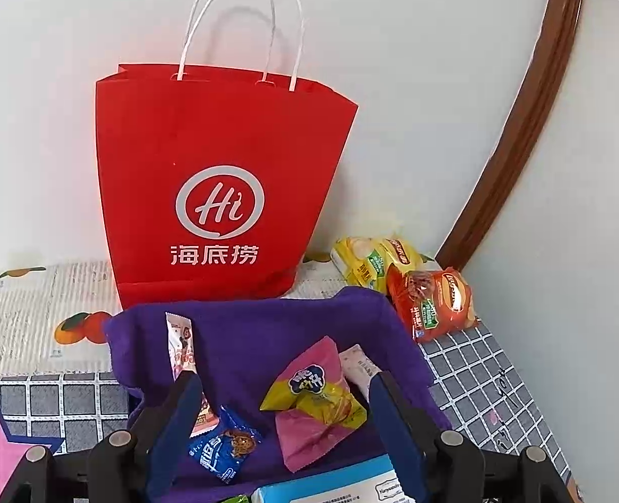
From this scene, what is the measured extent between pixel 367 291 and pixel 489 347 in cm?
28.2

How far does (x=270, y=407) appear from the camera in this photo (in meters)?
0.271

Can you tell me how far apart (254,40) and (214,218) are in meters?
0.218

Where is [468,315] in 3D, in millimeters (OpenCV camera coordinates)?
(276, 100, 479)

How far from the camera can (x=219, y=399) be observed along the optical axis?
0.927ft

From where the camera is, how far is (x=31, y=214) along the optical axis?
0.945 ft

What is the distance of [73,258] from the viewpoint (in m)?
0.355

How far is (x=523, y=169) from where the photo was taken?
0.558m

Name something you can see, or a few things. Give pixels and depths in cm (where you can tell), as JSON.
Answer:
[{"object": "bed", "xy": [18, 401]}, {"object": "small blue packet", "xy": [222, 447], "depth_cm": 22.9}, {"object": "orange snack bag", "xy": [435, 307], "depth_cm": 44.2}, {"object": "pink-and-yellow packet", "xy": [316, 401], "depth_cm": 26.8}, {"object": "red paper bag", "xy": [210, 177], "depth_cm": 26.2}, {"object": "purple cloth bin", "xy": [250, 329], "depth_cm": 35.4}]

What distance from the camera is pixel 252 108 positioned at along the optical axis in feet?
0.770

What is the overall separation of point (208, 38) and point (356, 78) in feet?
0.657

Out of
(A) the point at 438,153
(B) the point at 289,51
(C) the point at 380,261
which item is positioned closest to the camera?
(B) the point at 289,51

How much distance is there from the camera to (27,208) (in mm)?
280

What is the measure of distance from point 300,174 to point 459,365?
374mm

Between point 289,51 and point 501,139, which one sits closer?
point 289,51

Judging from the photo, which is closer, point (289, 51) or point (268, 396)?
point (268, 396)

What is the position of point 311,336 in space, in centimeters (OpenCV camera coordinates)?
(0.3, 10.6, 38.2)

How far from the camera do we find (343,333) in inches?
15.66
